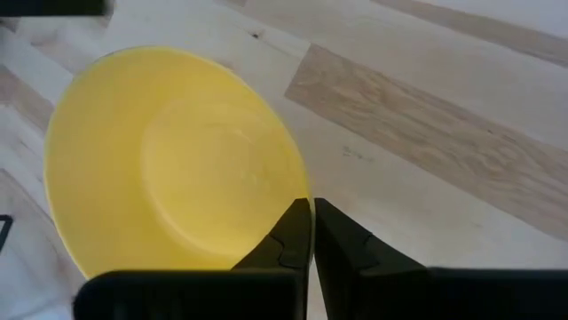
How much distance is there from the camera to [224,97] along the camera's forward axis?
134mm

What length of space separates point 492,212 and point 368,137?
0.089 m

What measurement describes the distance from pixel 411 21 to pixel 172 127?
0.569 feet

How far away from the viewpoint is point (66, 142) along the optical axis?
0.410 feet

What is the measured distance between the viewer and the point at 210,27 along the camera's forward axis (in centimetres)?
25.9

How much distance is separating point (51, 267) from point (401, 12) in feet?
1.422

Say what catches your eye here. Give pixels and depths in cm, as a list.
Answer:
- bowl [169, 160]: 14.9 cm

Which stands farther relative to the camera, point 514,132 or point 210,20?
point 210,20

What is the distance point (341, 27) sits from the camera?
21.6cm

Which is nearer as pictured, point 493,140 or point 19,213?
point 493,140

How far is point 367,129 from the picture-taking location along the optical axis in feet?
0.675

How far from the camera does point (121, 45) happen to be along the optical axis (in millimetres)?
299

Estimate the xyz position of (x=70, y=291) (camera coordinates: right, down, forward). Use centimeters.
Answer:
(-23.6, 14.0, 31.1)

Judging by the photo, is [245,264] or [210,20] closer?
[245,264]

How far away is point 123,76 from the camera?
4.72 inches

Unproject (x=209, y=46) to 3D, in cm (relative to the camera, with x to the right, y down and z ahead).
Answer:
(-7.0, -10.5, 25.8)

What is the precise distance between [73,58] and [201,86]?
0.296 meters

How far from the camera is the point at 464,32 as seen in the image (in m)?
0.186
